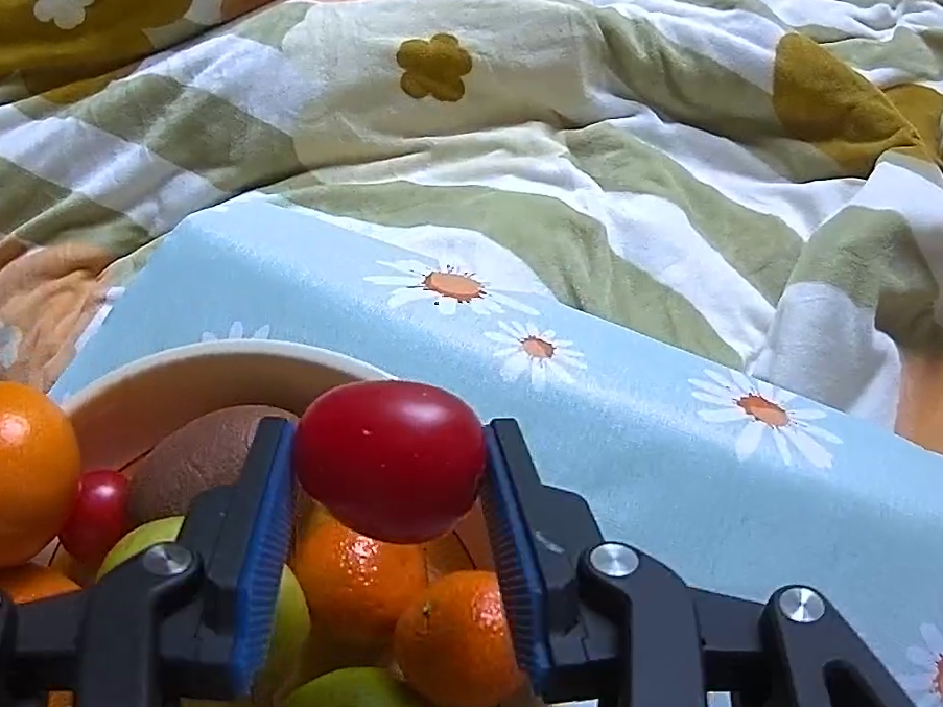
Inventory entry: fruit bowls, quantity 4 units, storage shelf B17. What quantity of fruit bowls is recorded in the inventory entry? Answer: The recorded quantity of fruit bowls is 4 units.
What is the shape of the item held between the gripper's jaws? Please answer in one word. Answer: Oval
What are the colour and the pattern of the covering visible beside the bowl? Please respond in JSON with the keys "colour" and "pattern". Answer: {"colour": "light blue", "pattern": "white daisies with orange centres"}
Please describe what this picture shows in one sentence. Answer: A black gripper with blue-lined jaws holds a glossy red item above a bowl of assorted fruit, beside a light blue daisy-patterned covering and rumpled patterned fabric.
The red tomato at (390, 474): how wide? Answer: Somewhere near 3.4 centimeters.
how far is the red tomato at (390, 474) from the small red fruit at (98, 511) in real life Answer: roughly 12.8 centimeters
